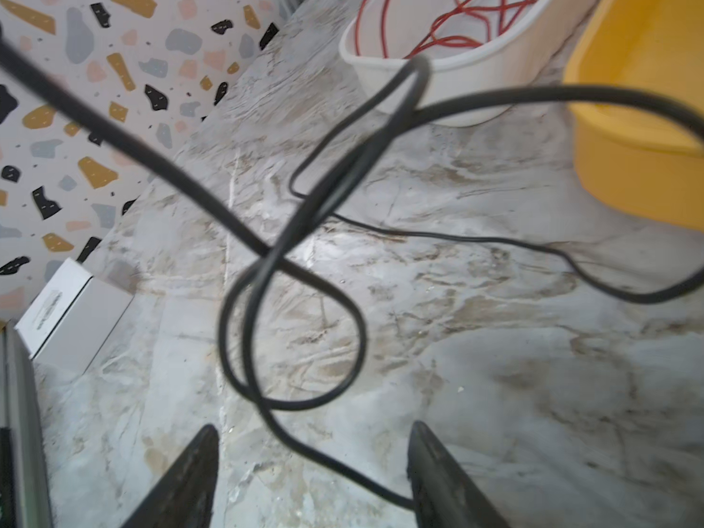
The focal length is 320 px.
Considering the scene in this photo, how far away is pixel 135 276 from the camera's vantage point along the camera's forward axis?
0.360 meters

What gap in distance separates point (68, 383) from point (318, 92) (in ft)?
1.383

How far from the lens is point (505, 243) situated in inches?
8.34

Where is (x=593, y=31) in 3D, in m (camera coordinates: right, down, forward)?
(0.121, -0.111, 0.178)

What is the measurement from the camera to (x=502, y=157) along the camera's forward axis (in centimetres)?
24.3

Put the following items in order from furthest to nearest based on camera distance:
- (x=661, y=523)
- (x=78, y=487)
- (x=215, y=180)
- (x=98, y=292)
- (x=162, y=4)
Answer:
(x=162, y=4)
(x=215, y=180)
(x=98, y=292)
(x=78, y=487)
(x=661, y=523)

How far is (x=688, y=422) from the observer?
0.489ft

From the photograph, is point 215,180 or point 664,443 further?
point 215,180

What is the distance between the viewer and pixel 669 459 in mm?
146

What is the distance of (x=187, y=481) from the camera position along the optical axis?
68 millimetres

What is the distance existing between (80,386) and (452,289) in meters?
0.372

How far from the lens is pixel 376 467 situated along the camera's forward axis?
0.584ft

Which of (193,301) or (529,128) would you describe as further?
(193,301)

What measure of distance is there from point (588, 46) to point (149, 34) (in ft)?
1.885

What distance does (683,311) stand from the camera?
167 mm

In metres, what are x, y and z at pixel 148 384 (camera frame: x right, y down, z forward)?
(-0.183, 0.101, 0.269)

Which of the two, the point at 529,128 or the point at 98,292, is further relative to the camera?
the point at 98,292

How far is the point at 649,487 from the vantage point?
0.144 metres

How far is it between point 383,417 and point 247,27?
0.661 metres

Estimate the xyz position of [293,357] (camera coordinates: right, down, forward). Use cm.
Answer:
(-4.4, 6.3, 22.8)

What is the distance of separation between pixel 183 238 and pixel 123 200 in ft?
0.849

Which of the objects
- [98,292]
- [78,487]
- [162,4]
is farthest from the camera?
[162,4]

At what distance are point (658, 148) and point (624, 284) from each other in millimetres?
66
